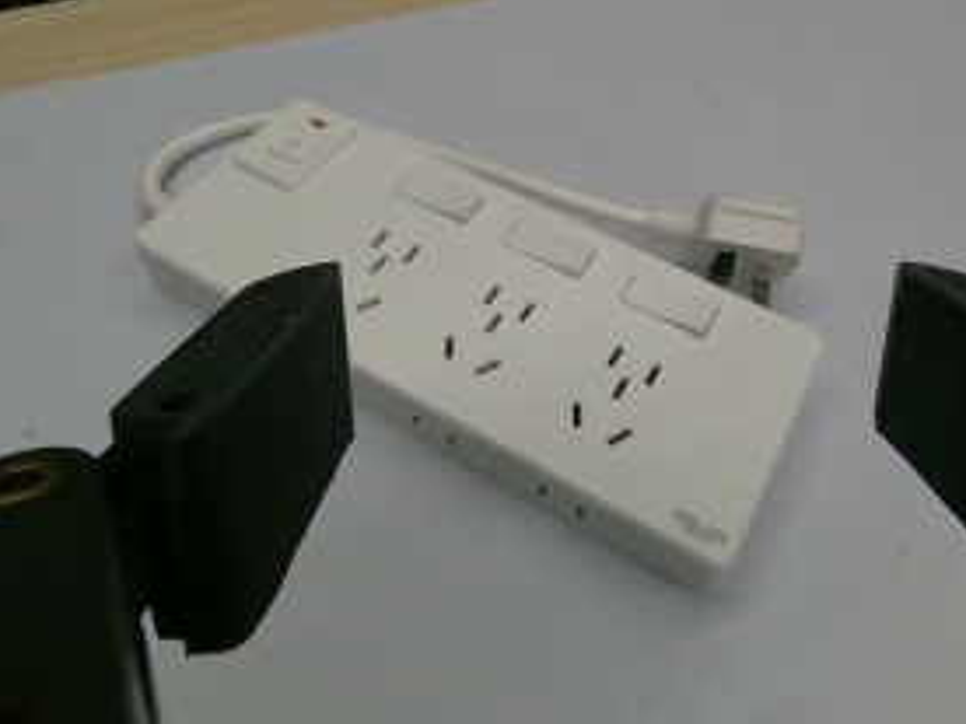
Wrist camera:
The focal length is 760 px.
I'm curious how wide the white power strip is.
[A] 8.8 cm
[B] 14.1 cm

A

